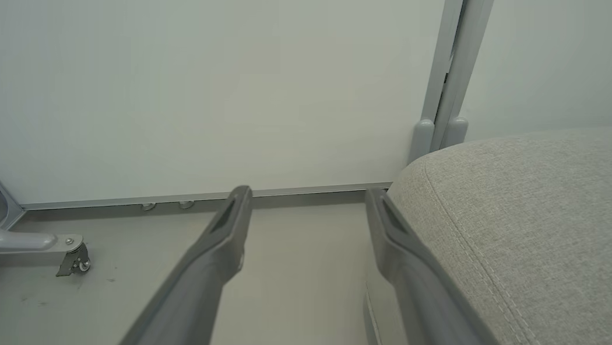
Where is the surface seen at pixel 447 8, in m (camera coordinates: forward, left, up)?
(0.464, -0.232, 0.267)

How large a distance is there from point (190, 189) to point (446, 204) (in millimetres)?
558

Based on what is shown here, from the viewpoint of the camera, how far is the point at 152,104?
53.0 centimetres

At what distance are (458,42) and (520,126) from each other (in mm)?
246

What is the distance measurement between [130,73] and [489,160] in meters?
0.559

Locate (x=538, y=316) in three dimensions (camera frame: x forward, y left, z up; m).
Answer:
(0.173, -0.142, -0.088)

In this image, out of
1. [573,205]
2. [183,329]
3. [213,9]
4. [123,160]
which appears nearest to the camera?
[183,329]

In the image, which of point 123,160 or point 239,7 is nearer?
point 239,7

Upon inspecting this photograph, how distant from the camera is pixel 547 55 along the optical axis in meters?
0.514

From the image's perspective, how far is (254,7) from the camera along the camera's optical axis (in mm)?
447

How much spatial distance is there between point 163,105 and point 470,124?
0.610 metres

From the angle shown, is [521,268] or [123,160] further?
[123,160]

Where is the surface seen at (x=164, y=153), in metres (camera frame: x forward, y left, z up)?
(0.596, 0.301, 0.040)

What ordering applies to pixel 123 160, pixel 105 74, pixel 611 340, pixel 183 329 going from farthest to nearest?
1. pixel 123 160
2. pixel 105 74
3. pixel 611 340
4. pixel 183 329

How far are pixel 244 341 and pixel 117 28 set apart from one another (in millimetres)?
561

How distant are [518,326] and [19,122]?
811 mm

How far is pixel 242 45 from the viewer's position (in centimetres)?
47.8

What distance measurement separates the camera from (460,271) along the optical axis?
221 millimetres

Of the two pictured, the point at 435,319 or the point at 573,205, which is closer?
the point at 435,319

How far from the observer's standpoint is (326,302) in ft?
1.733

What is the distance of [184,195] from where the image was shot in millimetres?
666

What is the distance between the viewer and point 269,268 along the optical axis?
591 millimetres

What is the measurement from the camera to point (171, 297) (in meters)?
0.066
